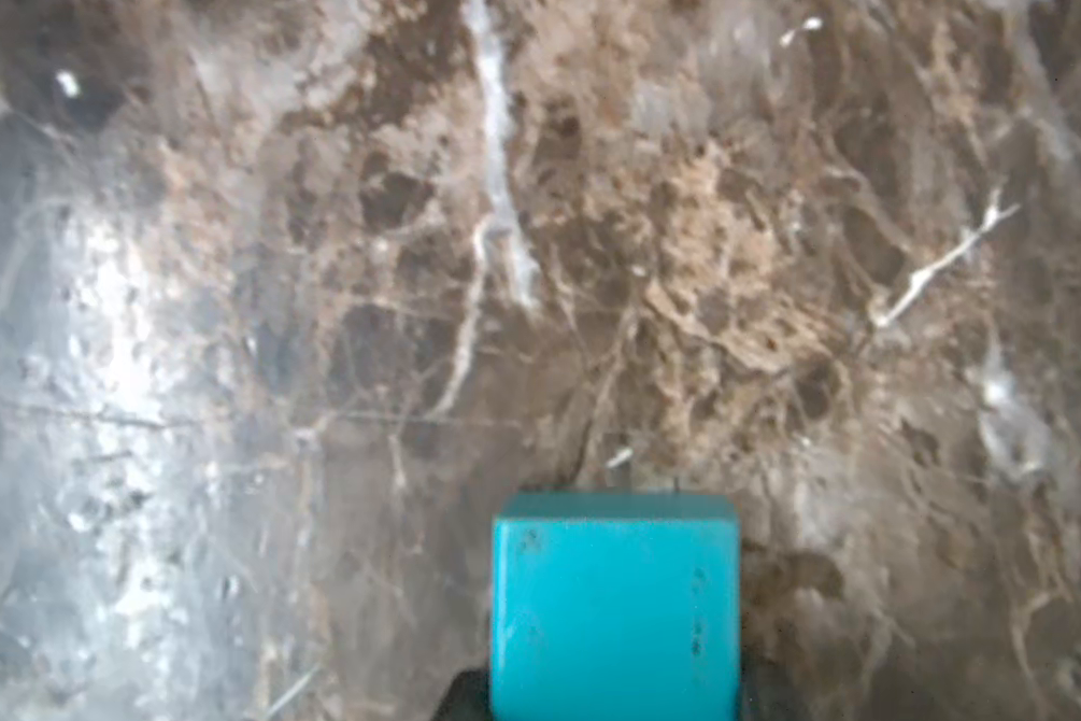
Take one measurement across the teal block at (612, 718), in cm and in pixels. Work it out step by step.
True size ≈ 2.9 cm
Endpoints: (492, 717), (736, 720)
Size in pixels = √((736 - 492)² + (720 - 717)²) = 244 px
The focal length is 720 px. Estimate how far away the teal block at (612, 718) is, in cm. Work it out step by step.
Depth = focal length · true size / size in pixels = 720 · 2.9 / 244 = 8.6 cm
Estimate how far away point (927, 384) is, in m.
0.10
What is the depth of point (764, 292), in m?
0.10
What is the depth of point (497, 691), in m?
0.09
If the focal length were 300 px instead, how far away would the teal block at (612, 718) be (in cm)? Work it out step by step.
Depth = focal length · true size / size in pixels = 300 · 2.9 / 244 = 3.6 cm
